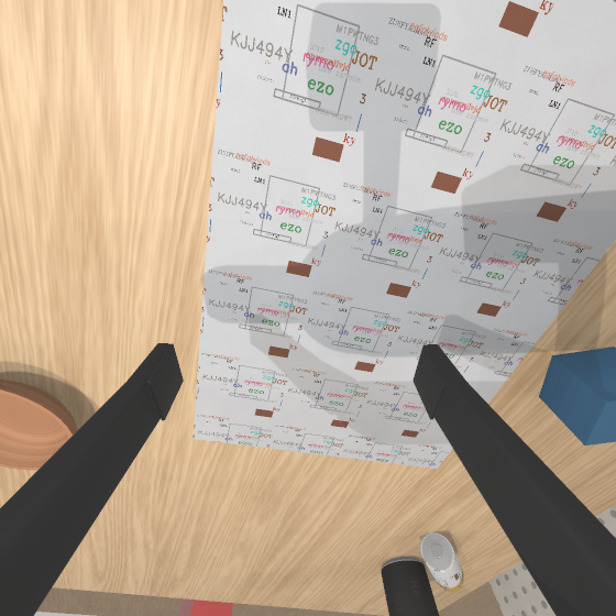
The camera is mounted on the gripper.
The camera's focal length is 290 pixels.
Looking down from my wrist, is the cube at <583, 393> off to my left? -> No.
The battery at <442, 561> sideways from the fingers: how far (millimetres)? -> Right: 141 mm.
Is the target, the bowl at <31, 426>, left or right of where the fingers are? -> Left.
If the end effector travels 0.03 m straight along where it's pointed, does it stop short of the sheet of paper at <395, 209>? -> Yes.
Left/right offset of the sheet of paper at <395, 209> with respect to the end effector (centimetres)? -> Right: 4.8 cm.
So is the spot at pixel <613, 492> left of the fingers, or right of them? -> Right.
